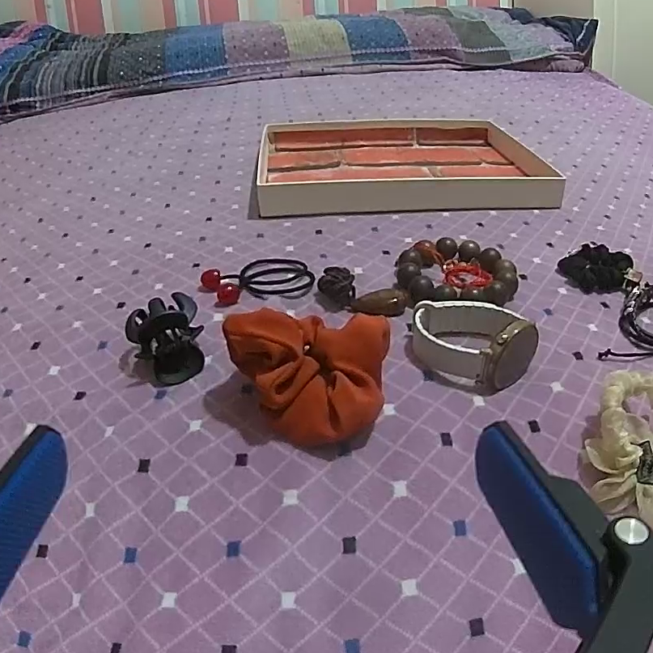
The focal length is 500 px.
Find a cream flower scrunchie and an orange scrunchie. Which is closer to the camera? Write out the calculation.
Cream flower scrunchie: pixel (642, 469), depth ≈ 18.8 cm
Orange scrunchie: pixel (314, 375), depth ≈ 25.2 cm
Compare the depths: 18.8 < 25.2
Closer: cream flower scrunchie
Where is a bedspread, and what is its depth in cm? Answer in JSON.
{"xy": [228, 612], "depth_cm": 17.9}
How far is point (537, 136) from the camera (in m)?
0.69
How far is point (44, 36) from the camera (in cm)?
156.7
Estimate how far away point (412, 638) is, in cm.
16.3
